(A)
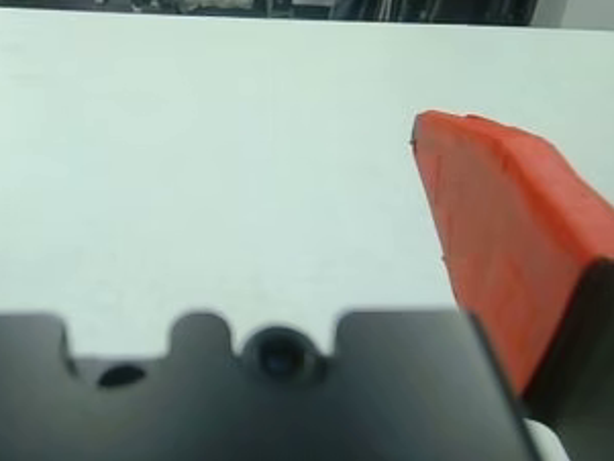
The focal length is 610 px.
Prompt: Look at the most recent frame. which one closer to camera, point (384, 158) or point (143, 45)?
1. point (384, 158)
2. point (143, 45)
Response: 1

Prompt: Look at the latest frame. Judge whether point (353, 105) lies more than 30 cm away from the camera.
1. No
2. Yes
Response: 2

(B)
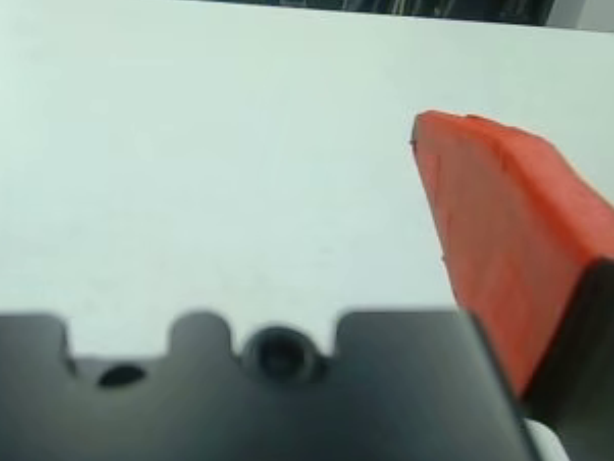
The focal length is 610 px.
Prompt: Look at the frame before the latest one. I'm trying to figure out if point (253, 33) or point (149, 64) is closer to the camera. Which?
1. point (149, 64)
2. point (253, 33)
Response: 1

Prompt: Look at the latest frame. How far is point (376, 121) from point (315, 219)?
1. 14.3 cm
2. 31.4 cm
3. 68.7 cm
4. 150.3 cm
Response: 1

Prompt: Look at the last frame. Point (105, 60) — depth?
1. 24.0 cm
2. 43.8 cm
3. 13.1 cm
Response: 2

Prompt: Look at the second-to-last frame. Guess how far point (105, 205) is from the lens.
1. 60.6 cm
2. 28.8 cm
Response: 2

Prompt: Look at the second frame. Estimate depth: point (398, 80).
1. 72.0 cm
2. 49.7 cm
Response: 2

